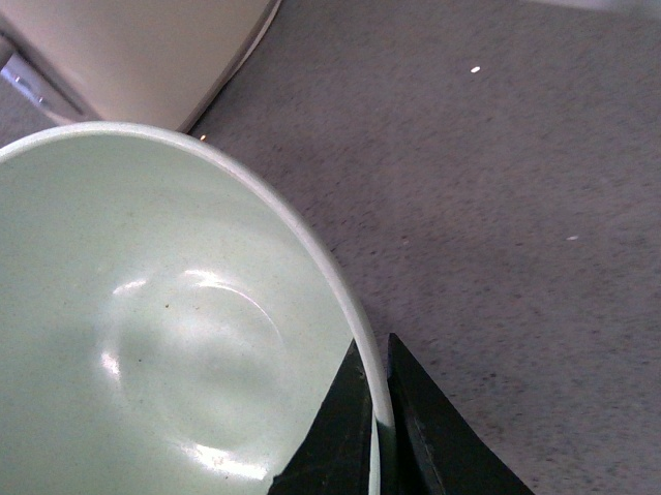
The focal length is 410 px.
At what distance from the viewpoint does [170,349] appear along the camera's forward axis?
0.142 metres

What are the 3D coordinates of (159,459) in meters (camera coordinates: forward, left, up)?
(0.140, 0.059, -0.073)

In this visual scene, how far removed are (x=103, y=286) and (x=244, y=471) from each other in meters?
0.079

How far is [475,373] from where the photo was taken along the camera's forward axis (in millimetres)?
242

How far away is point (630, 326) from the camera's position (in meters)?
0.240

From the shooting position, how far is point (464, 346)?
249mm

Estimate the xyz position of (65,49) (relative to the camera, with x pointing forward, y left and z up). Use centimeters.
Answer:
(25.4, 16.3, 12.3)

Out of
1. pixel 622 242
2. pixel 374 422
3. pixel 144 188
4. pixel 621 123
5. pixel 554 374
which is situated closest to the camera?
pixel 374 422

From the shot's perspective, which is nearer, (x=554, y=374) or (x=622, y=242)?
(x=554, y=374)

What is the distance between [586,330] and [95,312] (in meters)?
0.256

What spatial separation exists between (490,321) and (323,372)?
0.541ft

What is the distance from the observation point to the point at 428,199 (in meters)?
0.293

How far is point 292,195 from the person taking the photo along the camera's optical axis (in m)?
0.311

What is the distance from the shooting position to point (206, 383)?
138 mm

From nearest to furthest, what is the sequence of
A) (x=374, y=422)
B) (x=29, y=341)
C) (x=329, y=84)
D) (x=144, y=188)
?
(x=374, y=422), (x=144, y=188), (x=29, y=341), (x=329, y=84)

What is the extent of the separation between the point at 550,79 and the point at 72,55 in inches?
13.30

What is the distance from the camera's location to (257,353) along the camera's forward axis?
13.4cm

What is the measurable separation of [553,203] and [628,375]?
115 millimetres

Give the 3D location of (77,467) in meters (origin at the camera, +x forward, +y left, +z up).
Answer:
(0.137, 0.086, -0.074)

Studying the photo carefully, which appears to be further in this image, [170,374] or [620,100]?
[620,100]

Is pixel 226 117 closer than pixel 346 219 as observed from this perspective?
No

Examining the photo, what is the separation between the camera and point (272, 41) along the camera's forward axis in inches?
14.98

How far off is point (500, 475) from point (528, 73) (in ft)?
1.114
